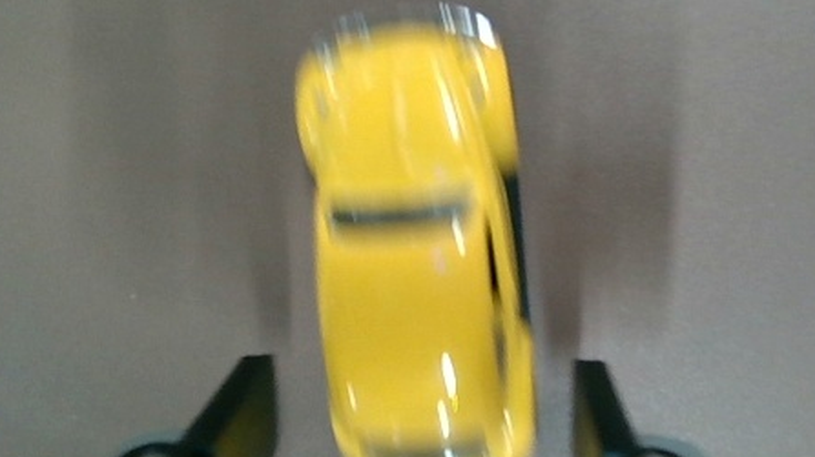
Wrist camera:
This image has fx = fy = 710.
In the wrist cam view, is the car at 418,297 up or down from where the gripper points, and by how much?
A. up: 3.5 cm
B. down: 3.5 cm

A. up: 3.5 cm

